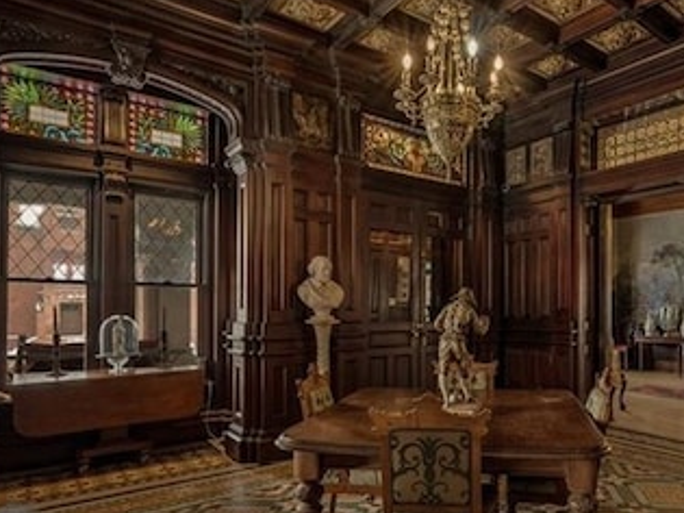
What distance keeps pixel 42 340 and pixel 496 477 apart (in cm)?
517

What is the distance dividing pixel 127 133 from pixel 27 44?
164 cm

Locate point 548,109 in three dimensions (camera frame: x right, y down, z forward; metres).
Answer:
(2.70, -1.88, 6.49)

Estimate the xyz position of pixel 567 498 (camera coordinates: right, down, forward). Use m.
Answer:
(1.22, 1.31, 2.52)

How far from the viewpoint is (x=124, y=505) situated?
14.0 ft

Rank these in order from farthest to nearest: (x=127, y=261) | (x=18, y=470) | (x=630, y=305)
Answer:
(x=630, y=305), (x=127, y=261), (x=18, y=470)

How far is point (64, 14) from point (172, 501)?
4007mm

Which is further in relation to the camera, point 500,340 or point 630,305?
point 630,305

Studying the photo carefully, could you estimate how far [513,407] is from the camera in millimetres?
3088

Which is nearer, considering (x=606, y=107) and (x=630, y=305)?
(x=606, y=107)

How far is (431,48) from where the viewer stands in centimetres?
347

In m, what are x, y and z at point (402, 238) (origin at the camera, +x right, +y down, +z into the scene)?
(0.84, -0.21, 6.63)

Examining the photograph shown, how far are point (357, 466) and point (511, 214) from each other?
5.08 m

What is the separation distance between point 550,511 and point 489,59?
191 inches

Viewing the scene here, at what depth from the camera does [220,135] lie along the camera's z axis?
691cm

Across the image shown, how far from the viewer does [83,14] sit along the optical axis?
5.15 metres

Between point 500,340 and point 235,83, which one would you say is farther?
point 500,340

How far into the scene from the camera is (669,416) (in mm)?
6462

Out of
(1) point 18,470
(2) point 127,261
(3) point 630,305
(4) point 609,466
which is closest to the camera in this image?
(4) point 609,466

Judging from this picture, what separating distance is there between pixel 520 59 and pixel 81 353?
18.7 ft

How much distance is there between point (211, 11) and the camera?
5440mm

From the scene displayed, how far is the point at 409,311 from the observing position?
6.59 metres

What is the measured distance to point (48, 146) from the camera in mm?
6139
